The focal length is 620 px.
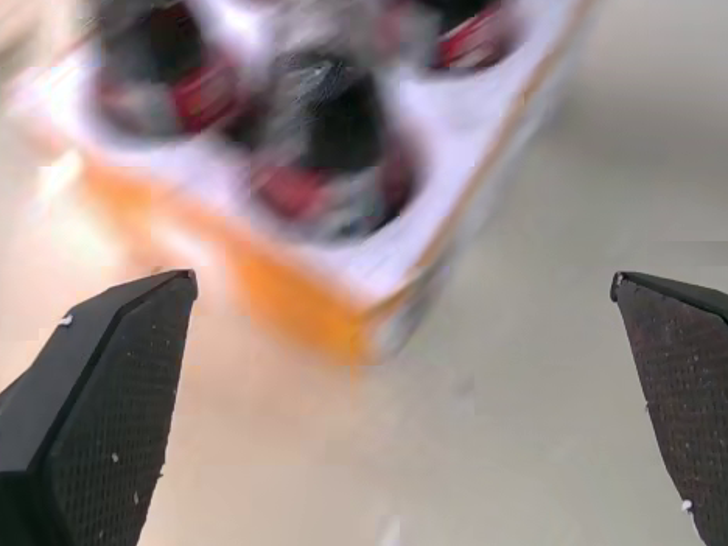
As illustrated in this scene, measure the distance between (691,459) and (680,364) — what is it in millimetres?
13

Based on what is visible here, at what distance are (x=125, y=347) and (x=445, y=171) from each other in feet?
0.524

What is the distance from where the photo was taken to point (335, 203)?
0.639ft

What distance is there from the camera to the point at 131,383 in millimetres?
76

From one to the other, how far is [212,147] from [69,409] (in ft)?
0.548

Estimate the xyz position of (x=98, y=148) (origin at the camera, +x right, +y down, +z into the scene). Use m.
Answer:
(-0.099, -0.047, 0.225)

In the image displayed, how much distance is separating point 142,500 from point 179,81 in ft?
0.560

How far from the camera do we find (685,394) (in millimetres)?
86

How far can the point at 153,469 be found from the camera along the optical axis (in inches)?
3.27

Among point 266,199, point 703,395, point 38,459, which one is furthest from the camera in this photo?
point 266,199

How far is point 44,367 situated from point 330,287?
0.434ft

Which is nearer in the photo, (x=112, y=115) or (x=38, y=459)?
(x=38, y=459)

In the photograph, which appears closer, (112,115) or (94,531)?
(94,531)

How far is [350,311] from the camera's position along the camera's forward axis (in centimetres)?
19.9

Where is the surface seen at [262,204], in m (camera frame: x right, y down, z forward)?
(-0.034, -0.023, 0.204)

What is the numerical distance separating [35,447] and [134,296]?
29mm

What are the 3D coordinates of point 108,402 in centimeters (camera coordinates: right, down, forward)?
(-2.9, 1.5, 6.9)

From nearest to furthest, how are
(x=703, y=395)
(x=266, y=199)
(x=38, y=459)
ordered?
1. (x=38, y=459)
2. (x=703, y=395)
3. (x=266, y=199)

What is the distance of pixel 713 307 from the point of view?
0.082 m

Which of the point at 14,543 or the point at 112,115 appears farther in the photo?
the point at 112,115

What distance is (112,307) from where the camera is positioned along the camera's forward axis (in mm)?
79

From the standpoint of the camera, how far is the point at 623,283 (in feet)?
0.342

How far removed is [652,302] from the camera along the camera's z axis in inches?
3.75
